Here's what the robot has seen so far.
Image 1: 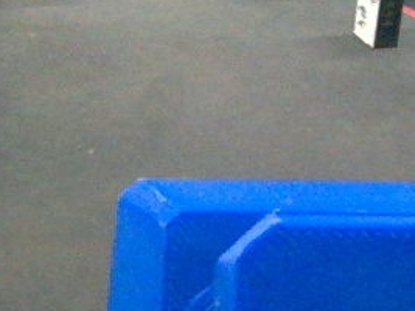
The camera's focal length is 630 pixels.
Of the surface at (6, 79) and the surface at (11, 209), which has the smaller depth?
The surface at (11, 209).
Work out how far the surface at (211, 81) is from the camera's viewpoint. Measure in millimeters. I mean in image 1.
814 millimetres.
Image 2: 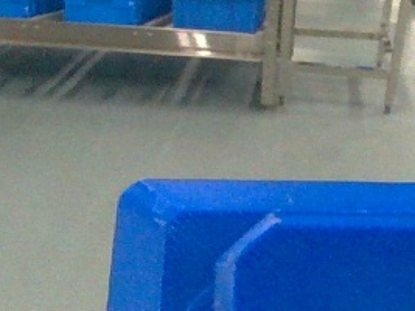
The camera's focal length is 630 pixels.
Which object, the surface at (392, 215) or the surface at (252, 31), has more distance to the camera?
The surface at (252, 31).
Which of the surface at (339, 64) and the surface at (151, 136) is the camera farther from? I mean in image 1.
The surface at (339, 64).
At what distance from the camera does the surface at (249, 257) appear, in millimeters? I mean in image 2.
62 millimetres.
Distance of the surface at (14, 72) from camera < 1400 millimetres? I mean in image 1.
Yep.
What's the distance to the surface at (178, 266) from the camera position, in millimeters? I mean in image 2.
64 millimetres.
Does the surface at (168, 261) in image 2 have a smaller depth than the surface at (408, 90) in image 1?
Yep.
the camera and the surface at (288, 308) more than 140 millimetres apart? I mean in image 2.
Nope.
